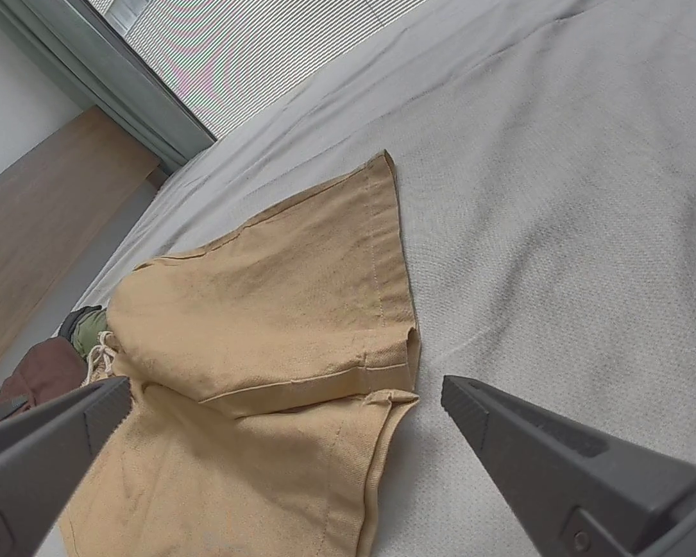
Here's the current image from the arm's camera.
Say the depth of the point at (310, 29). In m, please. The camera is 0.888 metres from the point at (310, 29).
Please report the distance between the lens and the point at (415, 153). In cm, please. It's about 29.3 centimetres away.
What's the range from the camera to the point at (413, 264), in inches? I'd say 8.5 inches.
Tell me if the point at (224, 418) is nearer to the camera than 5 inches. no
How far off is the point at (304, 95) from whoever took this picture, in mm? It's roughly 760 millimetres from the lens.
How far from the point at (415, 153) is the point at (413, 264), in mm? My estimate is 132 millimetres.
